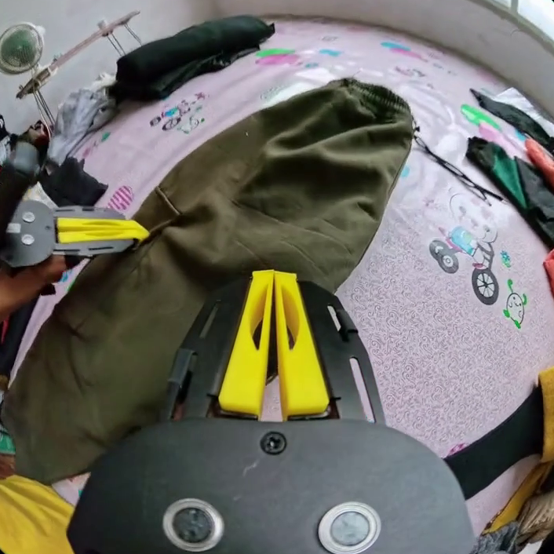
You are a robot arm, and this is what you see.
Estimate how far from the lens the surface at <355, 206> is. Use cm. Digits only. 26.4
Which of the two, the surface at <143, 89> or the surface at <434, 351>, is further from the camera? surface at <143, 89>
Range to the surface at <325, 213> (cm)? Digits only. 26.7
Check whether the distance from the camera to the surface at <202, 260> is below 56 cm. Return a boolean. true
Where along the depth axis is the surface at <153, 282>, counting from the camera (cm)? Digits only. 28.0
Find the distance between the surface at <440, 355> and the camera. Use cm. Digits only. 27.0
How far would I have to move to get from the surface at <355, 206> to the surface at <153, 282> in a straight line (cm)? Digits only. 29.4
